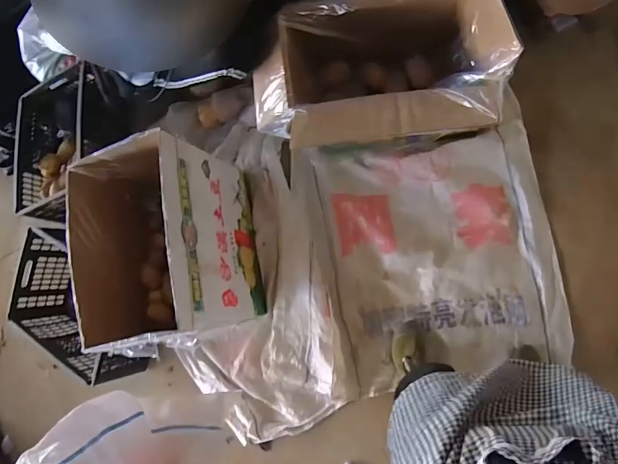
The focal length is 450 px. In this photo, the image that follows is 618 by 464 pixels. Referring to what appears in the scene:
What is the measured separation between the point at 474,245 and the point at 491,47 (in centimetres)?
53.4

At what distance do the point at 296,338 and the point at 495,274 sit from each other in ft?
1.877

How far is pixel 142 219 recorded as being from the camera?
47.73 inches

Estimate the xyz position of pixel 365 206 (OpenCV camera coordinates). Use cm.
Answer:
(15.4, -7.1, 123.5)

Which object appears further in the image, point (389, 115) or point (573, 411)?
point (389, 115)

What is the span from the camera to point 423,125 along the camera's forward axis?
0.827 meters

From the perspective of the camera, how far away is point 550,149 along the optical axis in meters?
1.134

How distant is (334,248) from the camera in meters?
1.232

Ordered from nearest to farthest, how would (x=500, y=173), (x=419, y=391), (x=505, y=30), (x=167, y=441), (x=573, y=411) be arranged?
(x=573, y=411) → (x=167, y=441) → (x=419, y=391) → (x=505, y=30) → (x=500, y=173)

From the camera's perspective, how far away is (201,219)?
1.009m

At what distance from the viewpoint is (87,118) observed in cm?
123.3

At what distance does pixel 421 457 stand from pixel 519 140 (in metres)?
0.935

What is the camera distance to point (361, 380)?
46.28 inches

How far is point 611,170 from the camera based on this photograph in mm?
1048

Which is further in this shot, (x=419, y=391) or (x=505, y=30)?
(x=505, y=30)

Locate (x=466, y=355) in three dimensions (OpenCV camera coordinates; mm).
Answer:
(415, 319, 1100)

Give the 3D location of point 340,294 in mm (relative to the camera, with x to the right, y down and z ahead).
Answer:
(86, 171, 1218)

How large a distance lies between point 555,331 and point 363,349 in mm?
531

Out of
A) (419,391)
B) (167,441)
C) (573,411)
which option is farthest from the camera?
(419,391)

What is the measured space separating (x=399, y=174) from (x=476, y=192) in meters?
0.214

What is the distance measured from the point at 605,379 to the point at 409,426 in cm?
78.3

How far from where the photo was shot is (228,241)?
3.682 ft
